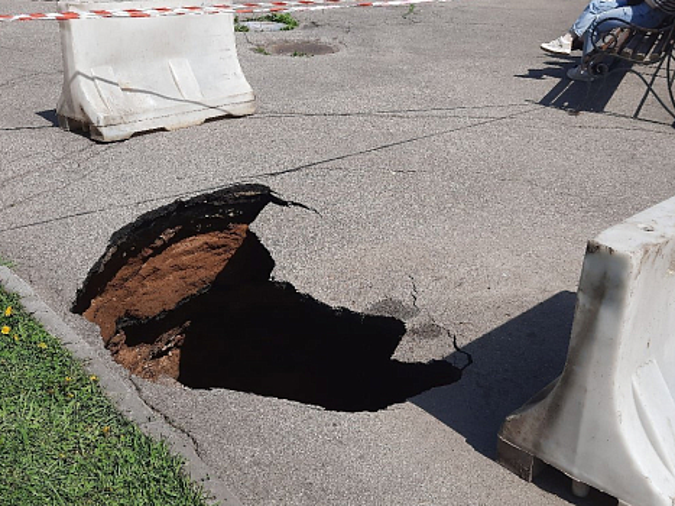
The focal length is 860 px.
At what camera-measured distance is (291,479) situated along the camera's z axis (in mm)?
3512

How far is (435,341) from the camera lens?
458 centimetres

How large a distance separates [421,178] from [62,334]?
340 centimetres

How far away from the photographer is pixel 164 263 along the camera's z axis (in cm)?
597

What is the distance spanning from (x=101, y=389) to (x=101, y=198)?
102 inches

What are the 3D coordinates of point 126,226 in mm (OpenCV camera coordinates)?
(-1412, -179, 5776)

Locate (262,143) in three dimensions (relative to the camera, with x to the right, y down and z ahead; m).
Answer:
(-0.65, -0.94, 7.45)

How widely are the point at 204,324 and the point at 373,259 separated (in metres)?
1.60

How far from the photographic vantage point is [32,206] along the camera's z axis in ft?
19.9

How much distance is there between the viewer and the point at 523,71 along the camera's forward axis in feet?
34.2

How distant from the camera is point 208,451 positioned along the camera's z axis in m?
3.64

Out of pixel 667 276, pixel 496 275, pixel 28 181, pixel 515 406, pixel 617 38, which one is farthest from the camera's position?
pixel 617 38

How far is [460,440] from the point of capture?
379 centimetres

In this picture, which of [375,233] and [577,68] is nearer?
[375,233]

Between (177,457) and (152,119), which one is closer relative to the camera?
(177,457)

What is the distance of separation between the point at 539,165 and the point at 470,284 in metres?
2.42

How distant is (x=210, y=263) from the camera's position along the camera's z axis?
245 inches

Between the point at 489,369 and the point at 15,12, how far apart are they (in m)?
11.0

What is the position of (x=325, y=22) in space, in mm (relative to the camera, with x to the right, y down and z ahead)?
(-174, -3486, 13011)

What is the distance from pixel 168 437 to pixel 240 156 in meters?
3.82

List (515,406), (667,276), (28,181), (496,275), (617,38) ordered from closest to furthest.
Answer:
(667,276) < (515,406) < (496,275) < (28,181) < (617,38)

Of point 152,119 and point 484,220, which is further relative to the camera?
point 152,119

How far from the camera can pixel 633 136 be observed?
8.06 meters
